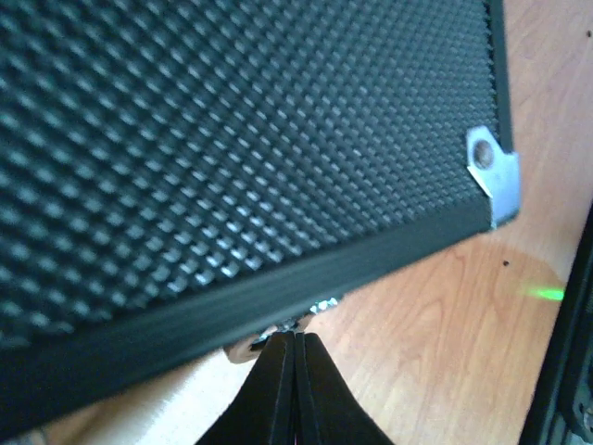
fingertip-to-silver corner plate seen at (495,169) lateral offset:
right: 4.1 centimetres
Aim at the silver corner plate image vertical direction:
up
